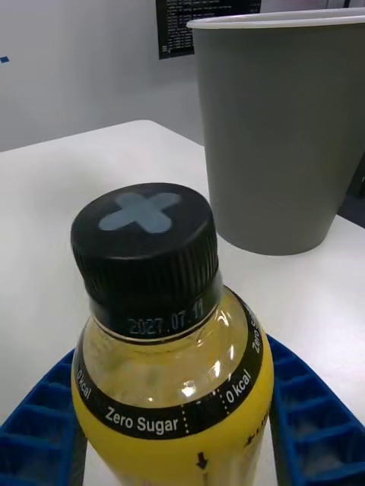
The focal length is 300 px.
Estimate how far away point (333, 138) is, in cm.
25.8
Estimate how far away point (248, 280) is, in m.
0.331
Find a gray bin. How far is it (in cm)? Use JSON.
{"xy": [280, 137], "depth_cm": 26.0}
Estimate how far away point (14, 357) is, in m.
0.268
